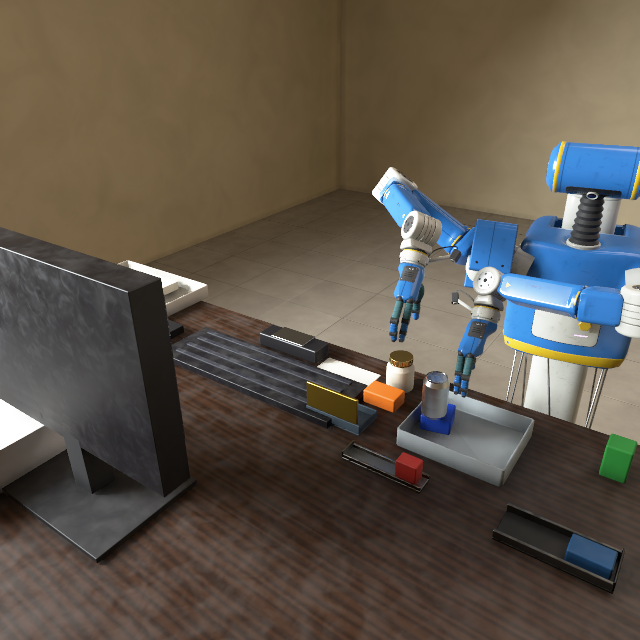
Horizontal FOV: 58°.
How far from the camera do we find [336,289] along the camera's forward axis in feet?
13.34

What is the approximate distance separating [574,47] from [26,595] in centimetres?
529.2

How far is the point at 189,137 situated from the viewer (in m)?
4.58

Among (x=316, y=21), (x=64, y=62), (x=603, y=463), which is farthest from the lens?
(x=316, y=21)

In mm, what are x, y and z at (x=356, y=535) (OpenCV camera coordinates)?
(72, 427, 1140)

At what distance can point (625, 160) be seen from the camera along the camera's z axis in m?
1.24

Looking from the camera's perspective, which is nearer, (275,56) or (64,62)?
(64,62)

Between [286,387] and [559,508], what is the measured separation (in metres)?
0.73

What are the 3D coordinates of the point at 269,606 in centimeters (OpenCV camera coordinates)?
(-8.8, 49.9, 100.2)

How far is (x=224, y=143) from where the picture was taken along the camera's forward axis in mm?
4909

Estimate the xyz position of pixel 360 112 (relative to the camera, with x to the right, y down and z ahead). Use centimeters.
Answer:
(42.7, -218.6, 606.2)

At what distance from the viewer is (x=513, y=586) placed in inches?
40.69

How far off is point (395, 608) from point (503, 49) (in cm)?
517.4

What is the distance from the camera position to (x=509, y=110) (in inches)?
204.89

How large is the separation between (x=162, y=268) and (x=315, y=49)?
276.5 cm

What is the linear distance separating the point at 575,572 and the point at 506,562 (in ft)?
0.39

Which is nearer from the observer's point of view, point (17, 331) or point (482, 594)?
point (482, 594)

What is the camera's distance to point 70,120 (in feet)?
12.23

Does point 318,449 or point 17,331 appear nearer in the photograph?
point 17,331

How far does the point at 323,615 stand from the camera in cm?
98.6

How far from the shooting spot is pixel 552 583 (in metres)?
1.04

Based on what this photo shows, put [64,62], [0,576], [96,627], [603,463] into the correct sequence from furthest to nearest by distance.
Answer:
[64,62]
[603,463]
[0,576]
[96,627]

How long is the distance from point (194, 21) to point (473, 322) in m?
4.00
